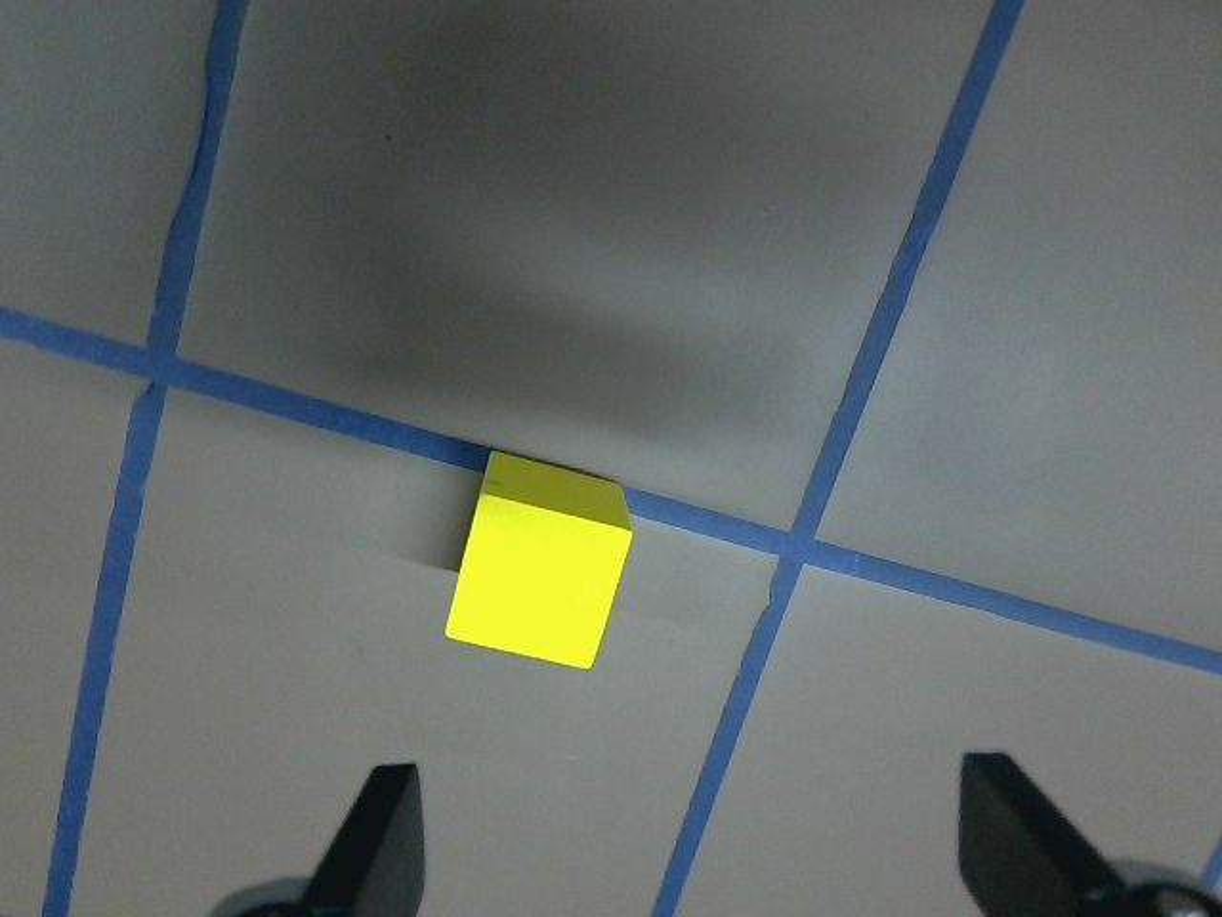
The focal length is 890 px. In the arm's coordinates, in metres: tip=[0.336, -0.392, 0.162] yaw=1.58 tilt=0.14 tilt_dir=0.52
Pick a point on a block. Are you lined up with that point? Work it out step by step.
Block: at (539, 558)
Spot straight below the gripper: (631, 555)
Offset right in the image ≈ -0.029 m
Offset up in the image ≈ 0.000 m
Image right, in the arm's axes = (cos(yaw), sin(yaw)) = (cos(1.58), sin(1.58)) = (-0.009, 1.000)
Image up, in the arm's axes = (-sin(yaw), cos(yaw)) = (-1.000, -0.009)
Move = offset right × image right + offset up × image up = -0.029 × (-0.009, 1.000) + 0.000 × (-1.000, -0.009) = (0.000, -0.029) m
Target = tip + move = (0.336, -0.392) + (0.000, -0.029) = (0.336, -0.421) m
Distance to move = √(0.000² + (-0.029)²) = 0.029 m
Lined up (within 0.02 m)? 0.029 ≥ 0.02, so no
